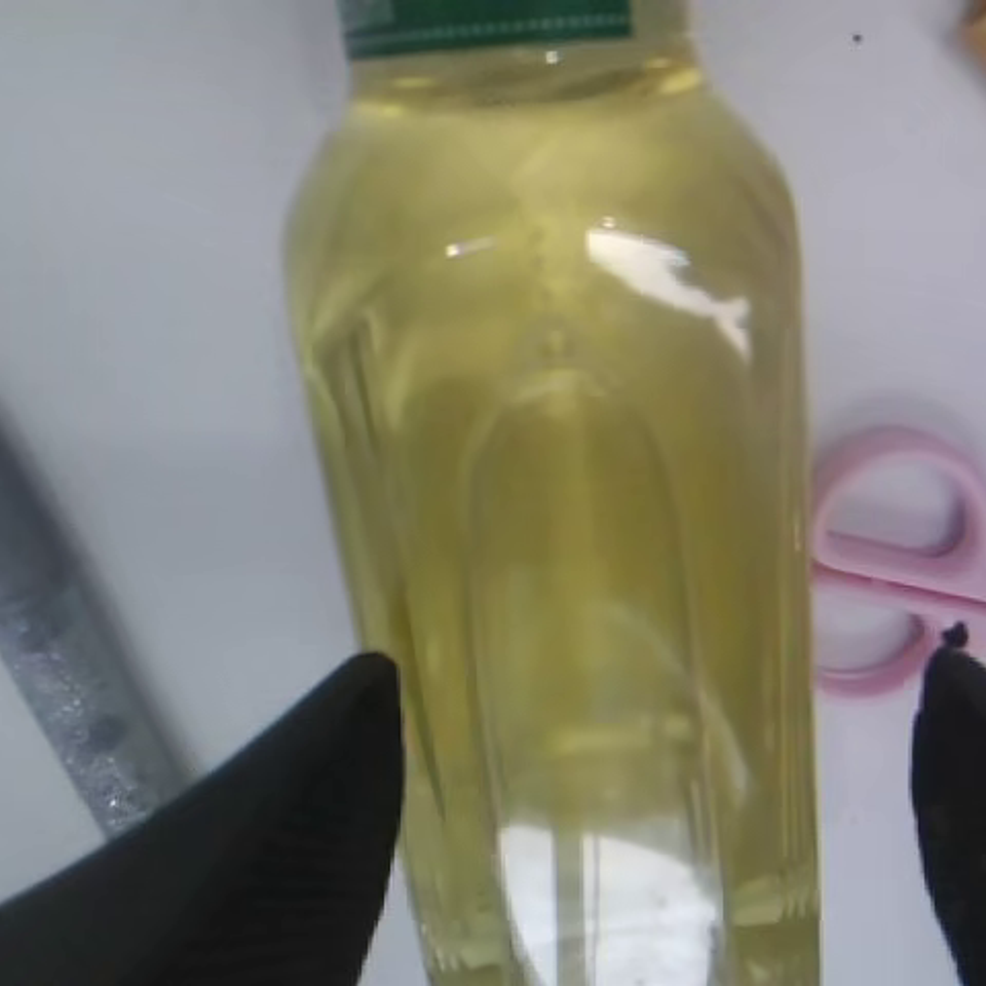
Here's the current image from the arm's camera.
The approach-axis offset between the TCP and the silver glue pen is 4.2 centimeters.
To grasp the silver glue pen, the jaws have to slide left.
